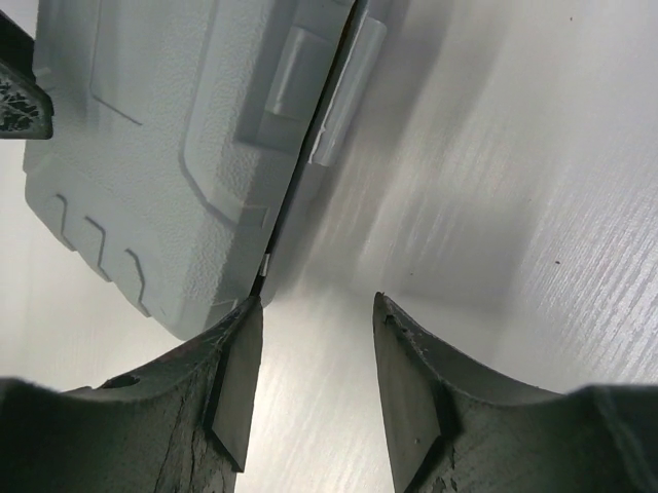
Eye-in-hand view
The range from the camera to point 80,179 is 15.1 centimetres.
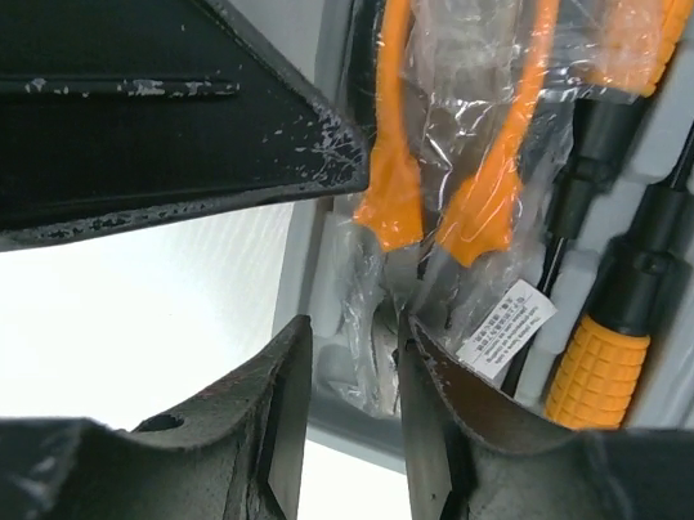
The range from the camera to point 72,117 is 9.0 centimetres.
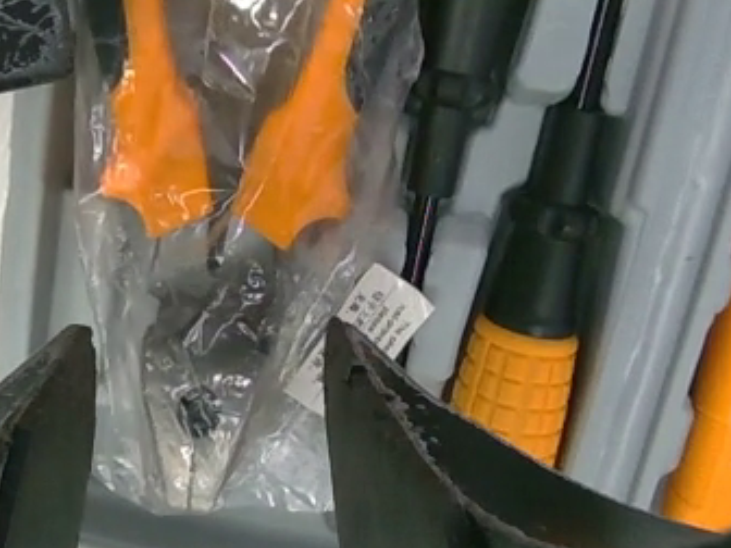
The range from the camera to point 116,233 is 16.0 centimetres.
